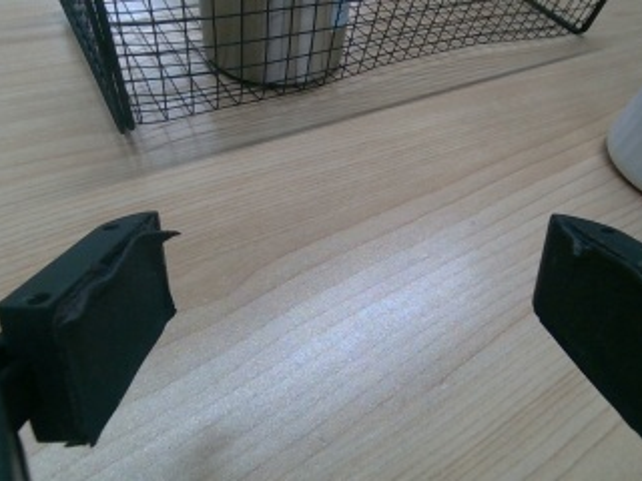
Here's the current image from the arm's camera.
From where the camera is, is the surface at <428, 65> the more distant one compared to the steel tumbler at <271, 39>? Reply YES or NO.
YES
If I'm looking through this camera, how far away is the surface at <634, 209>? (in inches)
Estimated at 9.2 inches.
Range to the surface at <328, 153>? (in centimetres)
Close to 22.9 centimetres.
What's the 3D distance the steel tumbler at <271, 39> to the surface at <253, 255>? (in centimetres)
Best guess: 12.0 centimetres.
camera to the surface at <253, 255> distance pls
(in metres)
About 0.185 metres from the camera.
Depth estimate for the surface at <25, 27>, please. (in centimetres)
It's 26.4 centimetres away.
